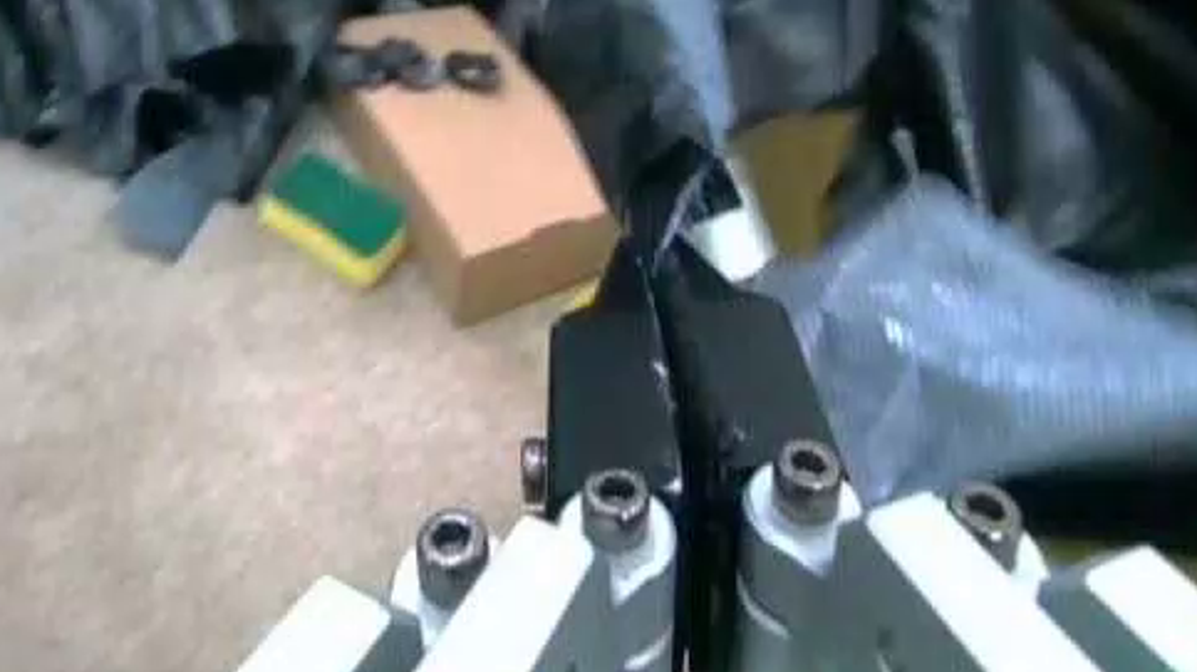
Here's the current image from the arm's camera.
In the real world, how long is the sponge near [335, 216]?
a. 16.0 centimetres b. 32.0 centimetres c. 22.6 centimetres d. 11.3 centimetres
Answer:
d
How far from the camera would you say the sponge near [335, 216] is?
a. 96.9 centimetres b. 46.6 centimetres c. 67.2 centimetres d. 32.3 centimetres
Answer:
c
